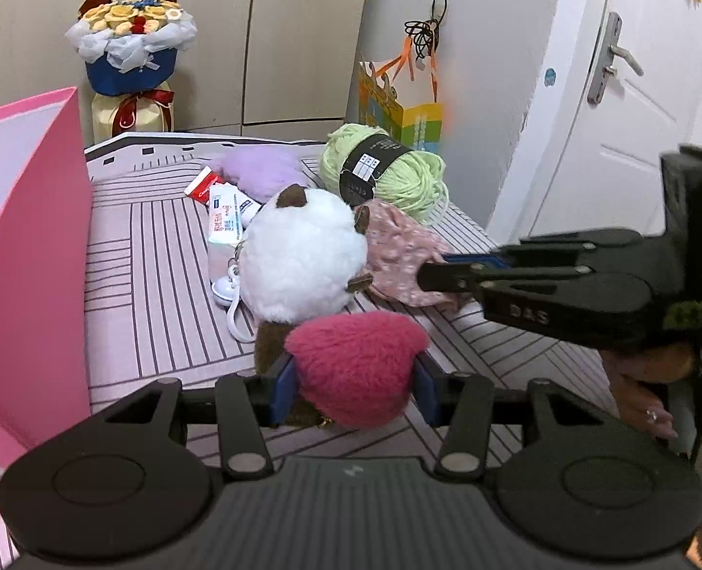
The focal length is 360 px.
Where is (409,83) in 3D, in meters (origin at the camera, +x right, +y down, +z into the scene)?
(0.125, -0.427, 0.681)

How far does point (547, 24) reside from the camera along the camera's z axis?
439mm

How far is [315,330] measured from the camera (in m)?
0.150

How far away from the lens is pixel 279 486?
0.171ft

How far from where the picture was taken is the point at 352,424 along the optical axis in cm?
15.0

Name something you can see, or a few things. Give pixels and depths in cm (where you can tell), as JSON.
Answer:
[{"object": "open pink cardboard box", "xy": [25, 275]}, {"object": "fluffy magenta heart-shaped plush", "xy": [355, 362], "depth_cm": 13.9}]

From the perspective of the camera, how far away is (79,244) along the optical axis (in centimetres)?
20.1

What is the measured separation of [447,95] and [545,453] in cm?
81.0

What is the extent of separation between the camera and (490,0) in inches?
20.48

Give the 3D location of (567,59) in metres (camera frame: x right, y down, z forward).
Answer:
(0.401, -0.413, 0.484)

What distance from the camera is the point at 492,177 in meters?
0.658

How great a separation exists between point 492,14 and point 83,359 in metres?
0.811

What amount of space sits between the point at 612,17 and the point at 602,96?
0.621 feet

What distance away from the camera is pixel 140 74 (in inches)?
20.32

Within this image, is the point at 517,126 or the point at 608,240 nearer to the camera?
the point at 608,240

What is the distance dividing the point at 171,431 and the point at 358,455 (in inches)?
4.49

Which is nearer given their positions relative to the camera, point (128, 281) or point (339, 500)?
point (339, 500)

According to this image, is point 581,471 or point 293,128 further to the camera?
point 293,128
